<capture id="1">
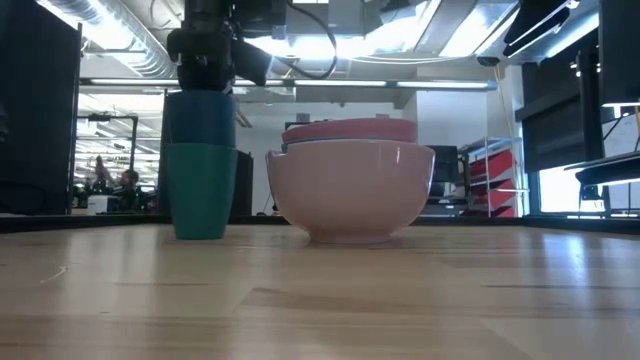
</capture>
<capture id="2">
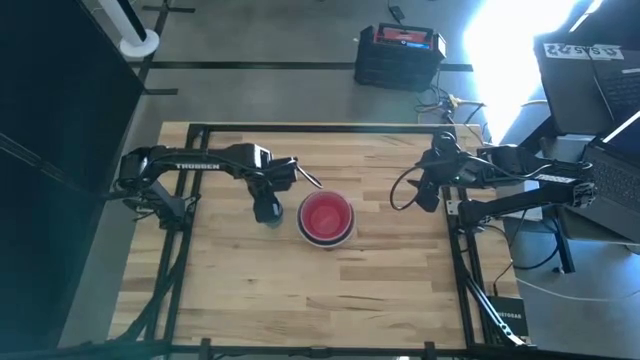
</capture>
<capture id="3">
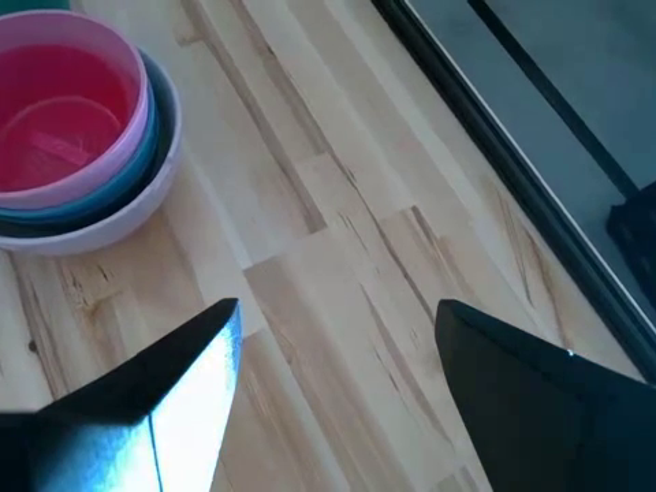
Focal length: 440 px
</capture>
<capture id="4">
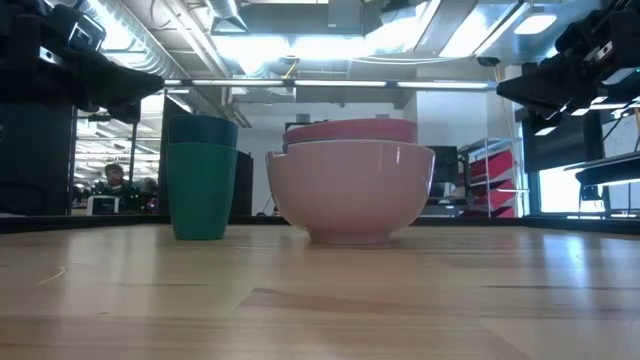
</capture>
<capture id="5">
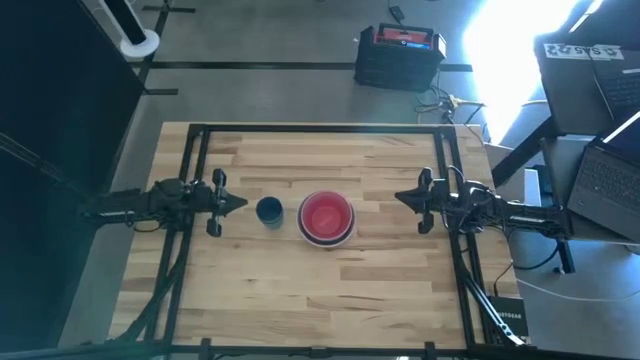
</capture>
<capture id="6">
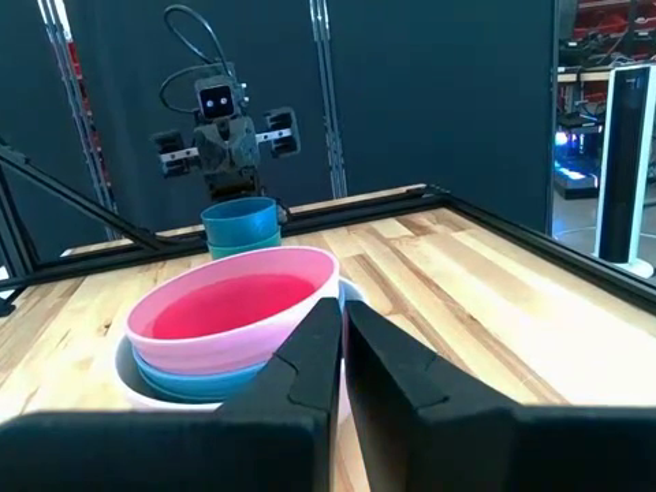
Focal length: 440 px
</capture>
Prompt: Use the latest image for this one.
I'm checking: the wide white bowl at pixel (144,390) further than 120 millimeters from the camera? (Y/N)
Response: Y

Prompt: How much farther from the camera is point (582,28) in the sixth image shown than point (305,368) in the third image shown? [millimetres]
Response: 3159 millimeters

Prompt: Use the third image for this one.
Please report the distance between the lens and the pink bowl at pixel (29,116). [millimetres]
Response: 332 millimeters

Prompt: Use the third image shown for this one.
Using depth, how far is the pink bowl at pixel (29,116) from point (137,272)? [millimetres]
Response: 148 millimeters

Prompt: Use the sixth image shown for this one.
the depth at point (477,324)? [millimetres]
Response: 443 millimeters

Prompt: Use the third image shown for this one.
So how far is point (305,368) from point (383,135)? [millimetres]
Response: 247 millimeters

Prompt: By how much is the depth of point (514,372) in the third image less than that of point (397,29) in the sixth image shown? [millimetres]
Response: 1552 millimeters

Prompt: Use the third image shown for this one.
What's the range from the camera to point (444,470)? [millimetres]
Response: 351 millimeters

